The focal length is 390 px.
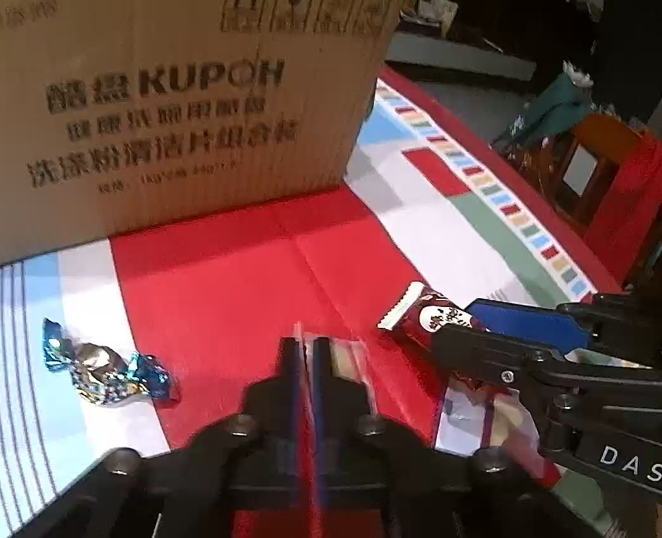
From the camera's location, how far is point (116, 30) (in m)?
0.103

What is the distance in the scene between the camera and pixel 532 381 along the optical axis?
0.360 feet

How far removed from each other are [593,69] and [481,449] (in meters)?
4.686

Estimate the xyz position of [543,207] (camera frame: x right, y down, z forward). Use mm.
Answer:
(192, -53, 310)

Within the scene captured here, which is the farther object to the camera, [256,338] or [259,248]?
[259,248]

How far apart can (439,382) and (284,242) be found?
0.363 feet

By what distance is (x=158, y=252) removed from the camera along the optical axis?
18.7cm

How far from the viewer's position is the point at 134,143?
0.147m

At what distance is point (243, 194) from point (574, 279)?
25.0cm

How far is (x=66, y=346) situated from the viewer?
0.133m

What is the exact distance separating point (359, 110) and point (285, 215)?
75 mm

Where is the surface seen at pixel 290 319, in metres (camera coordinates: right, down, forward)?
(-0.019, 0.024, 0.183)

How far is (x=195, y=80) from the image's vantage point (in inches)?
5.47

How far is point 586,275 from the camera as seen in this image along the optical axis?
0.269 metres

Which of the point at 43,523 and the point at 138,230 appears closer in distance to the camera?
the point at 43,523

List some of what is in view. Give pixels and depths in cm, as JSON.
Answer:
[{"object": "blue foil candy", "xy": [107, 370], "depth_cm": 12.8}, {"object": "cardboard box", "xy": [158, 98], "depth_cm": 13.6}]

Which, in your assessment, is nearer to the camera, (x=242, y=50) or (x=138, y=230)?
(x=242, y=50)

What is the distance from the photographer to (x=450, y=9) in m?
2.057
